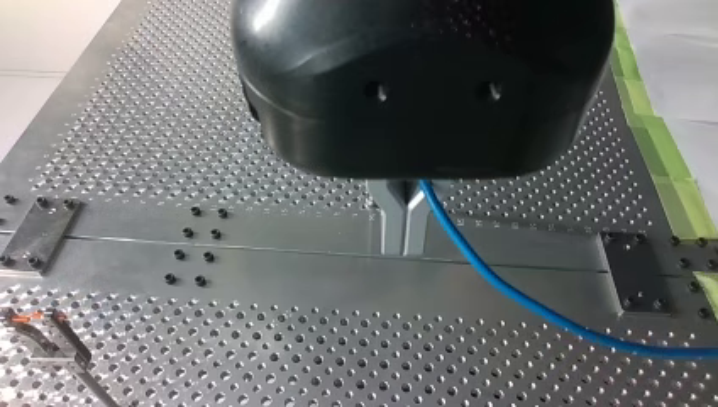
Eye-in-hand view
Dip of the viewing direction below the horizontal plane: 48°
